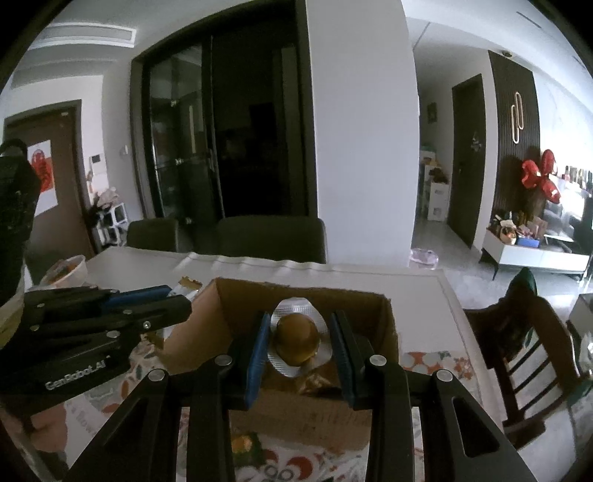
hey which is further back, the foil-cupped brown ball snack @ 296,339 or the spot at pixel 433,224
Between the foil-cupped brown ball snack @ 296,339 and the spot at pixel 433,224, the object deeper in the scene is the spot at pixel 433,224.
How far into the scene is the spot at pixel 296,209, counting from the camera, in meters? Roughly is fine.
The camera is separated from the spot at pixel 296,209 by 1.53 meters.
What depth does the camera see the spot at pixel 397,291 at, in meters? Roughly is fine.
Looking through the camera, the spot at pixel 397,291 is about 0.49 meters away.
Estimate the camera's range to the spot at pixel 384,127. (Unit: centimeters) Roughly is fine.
The distance between the lens and the spot at pixel 384,127 is 105 centimeters.
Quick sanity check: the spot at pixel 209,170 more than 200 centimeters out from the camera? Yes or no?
no
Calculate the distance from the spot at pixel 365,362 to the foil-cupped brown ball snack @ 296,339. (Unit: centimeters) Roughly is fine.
Measured point to point, the spot at pixel 365,362 and the foil-cupped brown ball snack @ 296,339 are 4 centimeters apart.
